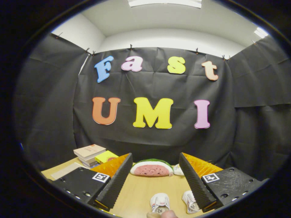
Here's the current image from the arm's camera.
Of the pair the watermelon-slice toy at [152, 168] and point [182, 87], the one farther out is point [182, 87].
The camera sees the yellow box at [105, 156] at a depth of 61.2cm.
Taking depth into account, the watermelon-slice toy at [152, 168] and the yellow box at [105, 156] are 35.8cm apart.
